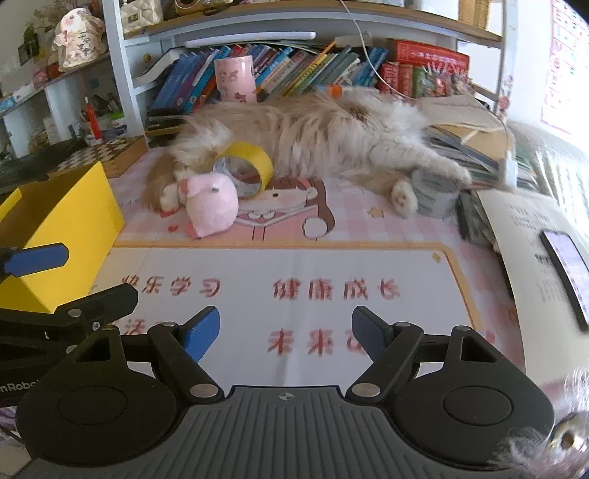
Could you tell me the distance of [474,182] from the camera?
365mm

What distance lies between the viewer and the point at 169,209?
40.9cm

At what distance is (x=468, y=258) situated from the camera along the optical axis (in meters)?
0.309

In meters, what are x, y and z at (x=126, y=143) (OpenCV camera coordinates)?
(-0.396, -0.253, 0.572)

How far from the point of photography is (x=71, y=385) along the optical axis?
44 mm

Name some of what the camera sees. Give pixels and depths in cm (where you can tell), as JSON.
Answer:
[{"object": "yellow tape roll", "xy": [249, 168]}, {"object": "sleeping long-haired cat", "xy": [324, 133], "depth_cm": 42.1}, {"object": "grey tape roll", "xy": [436, 192], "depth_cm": 34.9}, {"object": "pink plush pig", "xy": [210, 205], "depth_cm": 32.6}, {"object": "yellow box", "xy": [70, 217], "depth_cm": 26.3}, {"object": "phone", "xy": [567, 265]}]

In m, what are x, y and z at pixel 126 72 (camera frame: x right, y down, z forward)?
(-0.398, -0.433, 0.502)

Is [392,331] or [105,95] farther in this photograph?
[105,95]

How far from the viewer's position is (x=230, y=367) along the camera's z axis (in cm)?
23.0

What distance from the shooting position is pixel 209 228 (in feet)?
1.132

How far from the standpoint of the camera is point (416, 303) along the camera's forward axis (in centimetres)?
26.8

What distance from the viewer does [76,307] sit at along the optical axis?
92 millimetres

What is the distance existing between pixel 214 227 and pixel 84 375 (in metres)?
0.303

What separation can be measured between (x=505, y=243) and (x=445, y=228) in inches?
3.98

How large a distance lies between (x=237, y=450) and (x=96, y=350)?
0.054 metres

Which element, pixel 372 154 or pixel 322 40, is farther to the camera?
pixel 322 40

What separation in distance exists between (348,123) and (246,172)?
194mm
